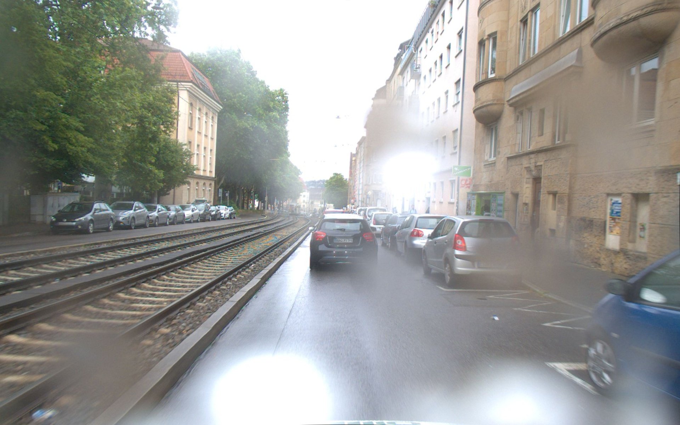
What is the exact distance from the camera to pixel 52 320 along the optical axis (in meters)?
7.56

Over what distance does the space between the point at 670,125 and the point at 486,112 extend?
1294 cm

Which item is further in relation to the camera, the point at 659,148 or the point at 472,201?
the point at 472,201

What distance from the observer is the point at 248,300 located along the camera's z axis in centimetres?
914

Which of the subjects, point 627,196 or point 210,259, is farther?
point 210,259

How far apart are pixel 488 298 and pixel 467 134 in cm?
2126

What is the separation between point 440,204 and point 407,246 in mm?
19888

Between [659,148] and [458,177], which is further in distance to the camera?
[458,177]

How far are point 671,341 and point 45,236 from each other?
2729 cm

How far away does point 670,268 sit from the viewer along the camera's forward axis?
14.3 ft

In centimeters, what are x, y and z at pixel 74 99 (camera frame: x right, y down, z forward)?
(-1238, -476, 2611)

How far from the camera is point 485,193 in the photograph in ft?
85.3

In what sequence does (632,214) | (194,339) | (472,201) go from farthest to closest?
(472,201) → (632,214) → (194,339)

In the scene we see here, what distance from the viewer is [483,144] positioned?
26714mm

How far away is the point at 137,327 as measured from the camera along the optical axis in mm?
7476

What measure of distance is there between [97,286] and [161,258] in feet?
16.1

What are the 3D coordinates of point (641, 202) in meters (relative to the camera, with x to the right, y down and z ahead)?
(6.79, -0.14, 13.11)

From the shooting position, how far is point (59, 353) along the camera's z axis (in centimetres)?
612

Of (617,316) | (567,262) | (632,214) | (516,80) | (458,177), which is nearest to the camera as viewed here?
(617,316)

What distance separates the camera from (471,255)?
11837 millimetres

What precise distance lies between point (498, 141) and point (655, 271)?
67.1ft

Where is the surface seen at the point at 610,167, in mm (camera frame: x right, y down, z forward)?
(6693, -1005, 14427)

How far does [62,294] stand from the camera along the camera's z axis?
908 centimetres
